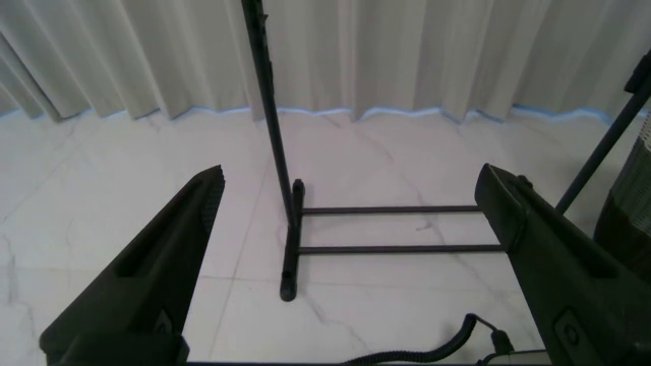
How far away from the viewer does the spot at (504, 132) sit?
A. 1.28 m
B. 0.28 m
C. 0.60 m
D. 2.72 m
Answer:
A. 1.28 m
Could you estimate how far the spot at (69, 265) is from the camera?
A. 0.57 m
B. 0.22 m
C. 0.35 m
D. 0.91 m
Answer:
D. 0.91 m
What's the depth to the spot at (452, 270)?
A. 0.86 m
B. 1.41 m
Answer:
A. 0.86 m
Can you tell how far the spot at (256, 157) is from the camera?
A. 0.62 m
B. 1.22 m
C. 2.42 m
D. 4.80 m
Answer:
B. 1.22 m
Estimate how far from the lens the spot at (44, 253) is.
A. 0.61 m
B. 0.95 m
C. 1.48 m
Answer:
B. 0.95 m
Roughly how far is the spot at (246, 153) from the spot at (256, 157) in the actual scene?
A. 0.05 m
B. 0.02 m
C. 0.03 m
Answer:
A. 0.05 m
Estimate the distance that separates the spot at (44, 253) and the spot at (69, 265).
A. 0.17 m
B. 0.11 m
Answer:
B. 0.11 m
